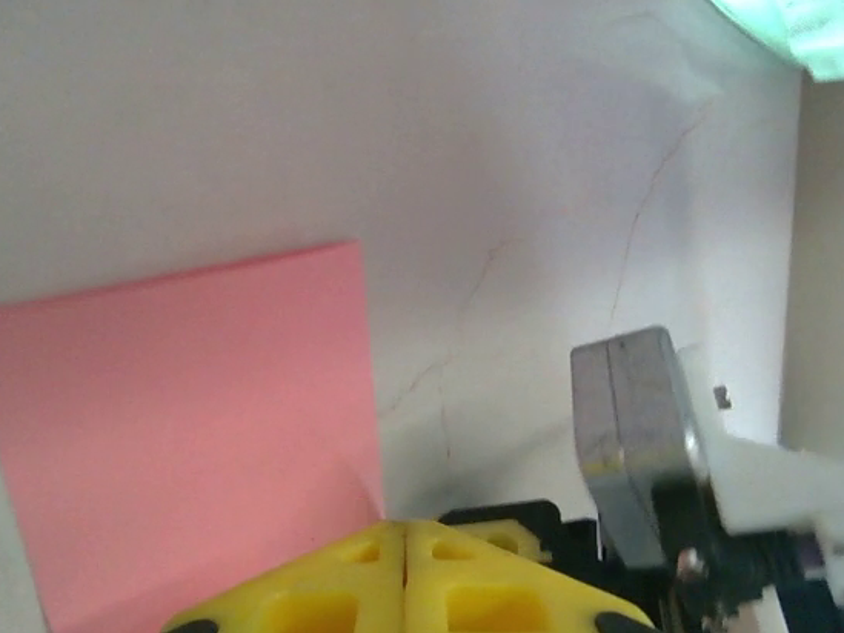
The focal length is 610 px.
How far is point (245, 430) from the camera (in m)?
0.165
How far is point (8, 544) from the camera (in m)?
0.128
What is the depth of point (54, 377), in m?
0.131
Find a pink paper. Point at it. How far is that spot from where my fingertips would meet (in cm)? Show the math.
Where the fingertips would meet: at (406, 552), depth ≈ 9.4 cm
Pink paper: at (182, 420), depth ≈ 15.2 cm
Ahead = object depth − fingertip depth = 15.2 − 9.4 = 5.8 cm
Right of the fingertips ≈ -5.5 cm
Down from the fingertips ≈ -1.2 cm
Distance = √(ahead² + right² + down²) = √(5.8² + (-5.5)² + (-1.2)²) = 8.1 cm
